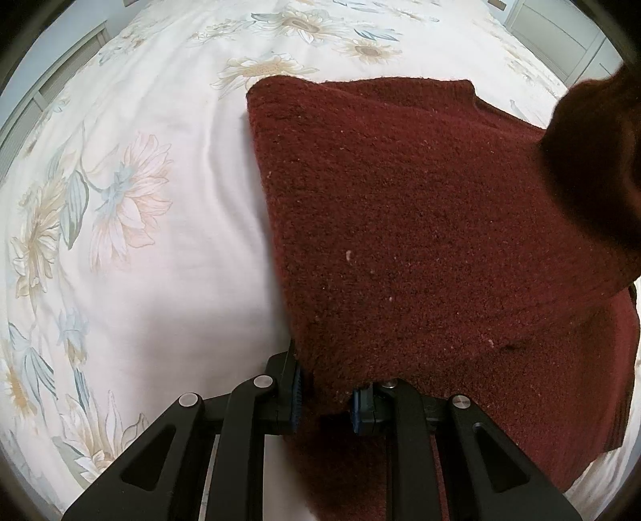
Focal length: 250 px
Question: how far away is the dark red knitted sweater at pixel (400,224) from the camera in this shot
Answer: About 10.1cm

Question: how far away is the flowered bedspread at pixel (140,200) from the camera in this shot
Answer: About 12.0cm

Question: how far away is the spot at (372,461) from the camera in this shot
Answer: About 8.5cm

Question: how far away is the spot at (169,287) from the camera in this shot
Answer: About 11.1cm

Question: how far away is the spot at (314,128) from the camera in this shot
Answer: About 11.0cm

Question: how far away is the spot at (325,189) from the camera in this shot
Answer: About 10.3cm

